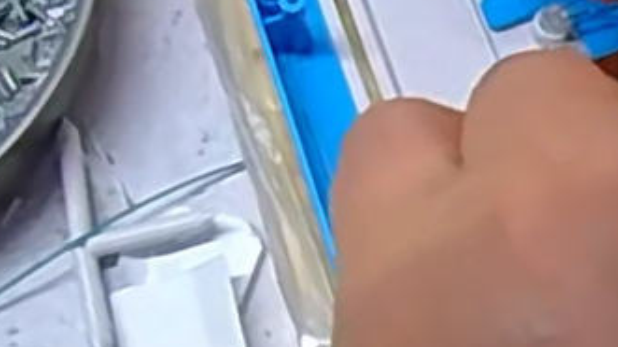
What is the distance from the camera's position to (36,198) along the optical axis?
262mm

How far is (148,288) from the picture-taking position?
0.250 metres

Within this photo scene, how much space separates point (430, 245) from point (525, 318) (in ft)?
0.052

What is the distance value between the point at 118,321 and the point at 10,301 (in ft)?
0.081

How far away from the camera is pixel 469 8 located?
23.9 centimetres

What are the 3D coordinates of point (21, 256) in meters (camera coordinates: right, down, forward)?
(-0.062, 0.018, 0.257)

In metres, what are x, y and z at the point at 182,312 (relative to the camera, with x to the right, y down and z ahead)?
(-0.026, 0.029, 0.244)

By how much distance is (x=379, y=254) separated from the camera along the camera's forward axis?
0.144 meters

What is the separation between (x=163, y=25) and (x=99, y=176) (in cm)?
4.0

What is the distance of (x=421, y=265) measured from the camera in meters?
0.137

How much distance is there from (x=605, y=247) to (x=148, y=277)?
142mm

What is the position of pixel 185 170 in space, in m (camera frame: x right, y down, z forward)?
(-0.027, -0.001, 0.262)

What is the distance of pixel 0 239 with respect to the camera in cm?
26.0

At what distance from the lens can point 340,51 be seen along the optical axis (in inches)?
9.25

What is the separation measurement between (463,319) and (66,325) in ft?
0.458

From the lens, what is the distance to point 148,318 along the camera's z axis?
0.247 meters

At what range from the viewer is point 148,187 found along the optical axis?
261mm

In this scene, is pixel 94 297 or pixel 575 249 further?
pixel 94 297
